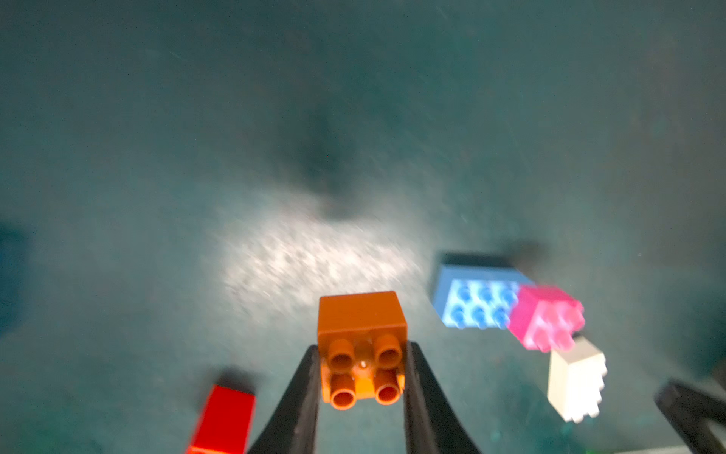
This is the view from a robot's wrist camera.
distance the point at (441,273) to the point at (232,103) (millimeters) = 155
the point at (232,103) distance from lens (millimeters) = 127
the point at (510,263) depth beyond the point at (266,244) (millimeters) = 30
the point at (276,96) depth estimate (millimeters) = 128
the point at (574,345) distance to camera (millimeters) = 219
